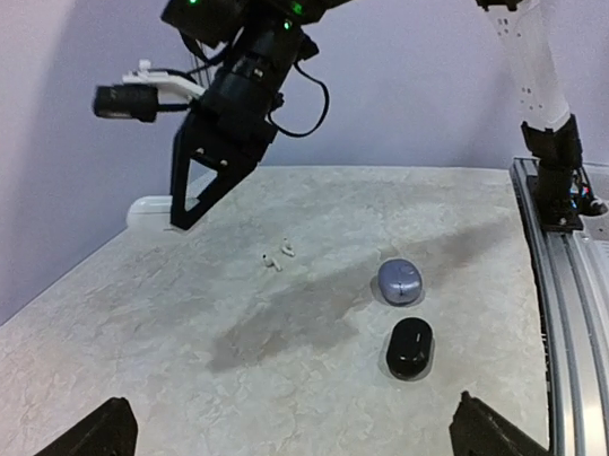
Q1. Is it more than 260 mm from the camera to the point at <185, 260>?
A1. Yes.

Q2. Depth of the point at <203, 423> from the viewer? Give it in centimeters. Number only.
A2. 30

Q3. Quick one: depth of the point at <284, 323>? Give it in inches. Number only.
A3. 16

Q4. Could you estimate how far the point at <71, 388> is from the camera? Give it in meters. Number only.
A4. 0.34

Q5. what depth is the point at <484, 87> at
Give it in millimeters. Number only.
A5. 688

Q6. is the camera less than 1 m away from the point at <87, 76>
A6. Yes.

